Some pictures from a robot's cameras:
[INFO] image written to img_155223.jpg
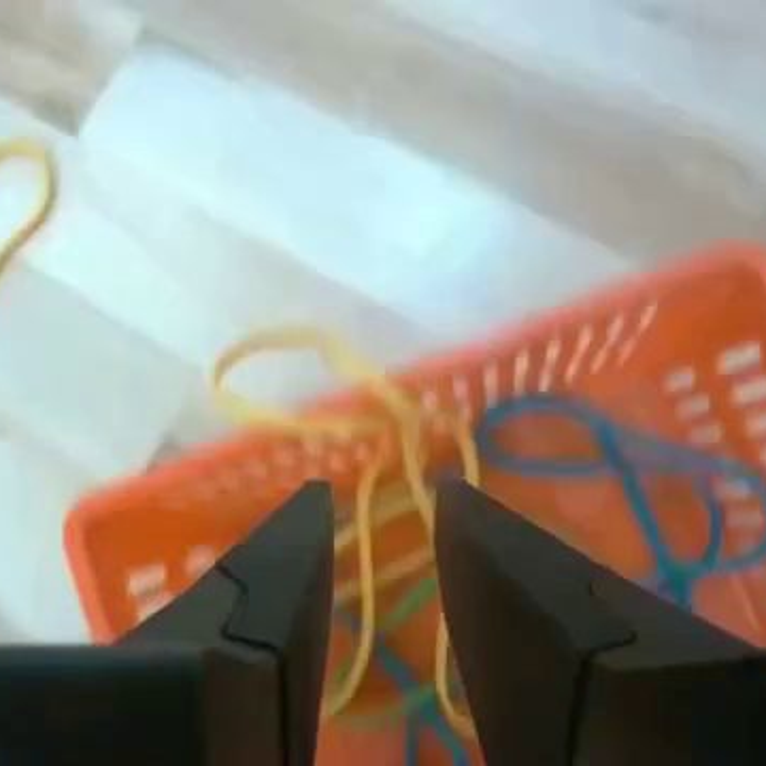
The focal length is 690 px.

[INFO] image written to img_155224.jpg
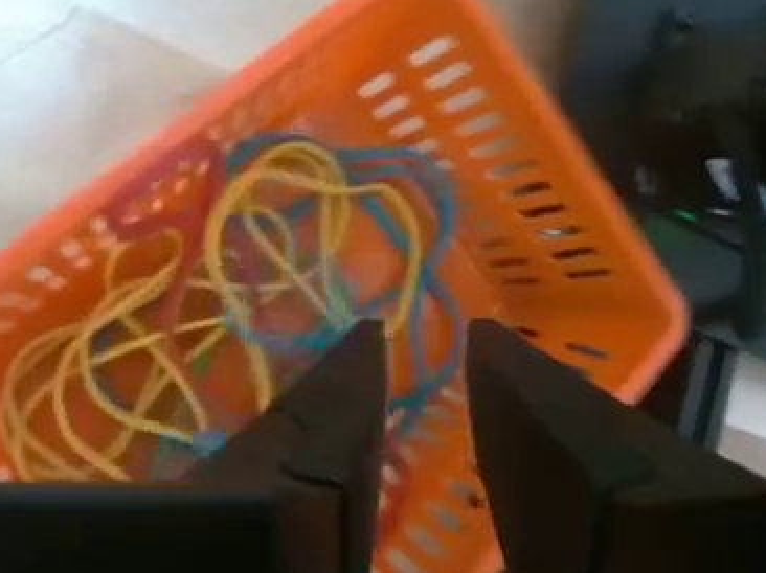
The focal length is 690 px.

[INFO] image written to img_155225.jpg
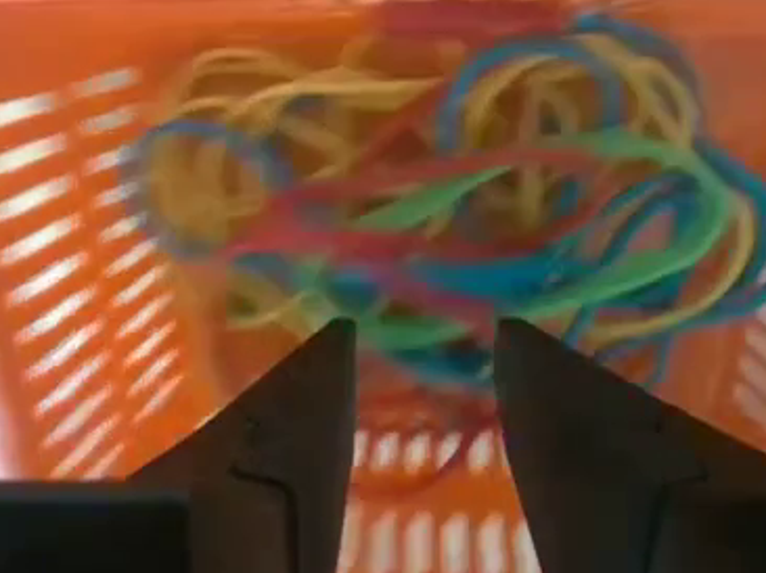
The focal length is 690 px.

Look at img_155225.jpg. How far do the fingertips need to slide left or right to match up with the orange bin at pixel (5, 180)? Probably 6.4 centimetres to the left.
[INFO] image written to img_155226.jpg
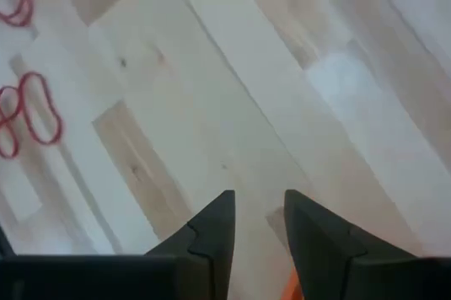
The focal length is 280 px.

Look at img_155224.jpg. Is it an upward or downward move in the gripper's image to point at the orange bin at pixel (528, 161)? Direction: up.
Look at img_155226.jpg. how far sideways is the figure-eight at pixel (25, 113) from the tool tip 21.2 centimetres to the left.
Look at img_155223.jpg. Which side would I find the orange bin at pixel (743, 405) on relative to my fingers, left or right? Right, no doubt.
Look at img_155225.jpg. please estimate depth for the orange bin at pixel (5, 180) The camera is 10.2 centimetres from the orange bin at pixel (5, 180).
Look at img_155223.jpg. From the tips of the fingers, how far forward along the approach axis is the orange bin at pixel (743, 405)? Approximately 5.2 centimetres.
